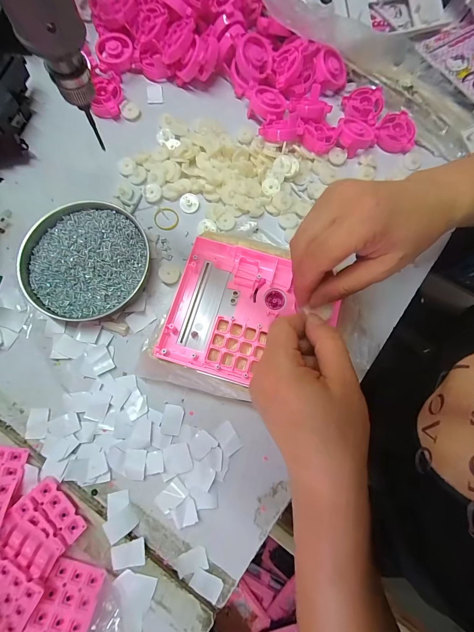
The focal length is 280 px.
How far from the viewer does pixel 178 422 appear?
0.29 m

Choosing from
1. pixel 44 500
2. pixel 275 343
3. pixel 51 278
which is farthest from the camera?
pixel 51 278

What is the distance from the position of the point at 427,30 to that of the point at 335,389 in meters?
0.51

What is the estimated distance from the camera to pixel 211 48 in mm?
347

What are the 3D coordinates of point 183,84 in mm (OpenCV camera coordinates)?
(-72, -312, 377)

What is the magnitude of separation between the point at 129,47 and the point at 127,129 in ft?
0.34

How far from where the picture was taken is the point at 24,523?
242mm

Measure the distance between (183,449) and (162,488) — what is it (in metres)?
0.04

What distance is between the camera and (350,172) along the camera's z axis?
1.196 feet

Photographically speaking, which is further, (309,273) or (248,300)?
(248,300)

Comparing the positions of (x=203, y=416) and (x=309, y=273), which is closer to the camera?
(x=309, y=273)

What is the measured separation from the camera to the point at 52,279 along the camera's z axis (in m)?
0.31

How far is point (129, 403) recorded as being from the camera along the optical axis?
0.960 feet

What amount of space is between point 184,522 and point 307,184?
0.40 meters

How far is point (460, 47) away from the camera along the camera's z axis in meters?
0.37

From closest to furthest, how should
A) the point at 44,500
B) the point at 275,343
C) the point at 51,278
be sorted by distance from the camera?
the point at 275,343 → the point at 44,500 → the point at 51,278

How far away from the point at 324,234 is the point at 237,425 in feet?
0.69

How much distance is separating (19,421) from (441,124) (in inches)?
24.36

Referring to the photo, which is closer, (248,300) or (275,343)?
(275,343)

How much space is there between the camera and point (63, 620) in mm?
227

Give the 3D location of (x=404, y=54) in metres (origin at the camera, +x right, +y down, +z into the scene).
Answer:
(0.226, -0.352, 0.376)

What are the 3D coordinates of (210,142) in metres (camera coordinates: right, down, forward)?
(-0.034, -0.220, 0.354)

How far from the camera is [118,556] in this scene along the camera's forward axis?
257 millimetres
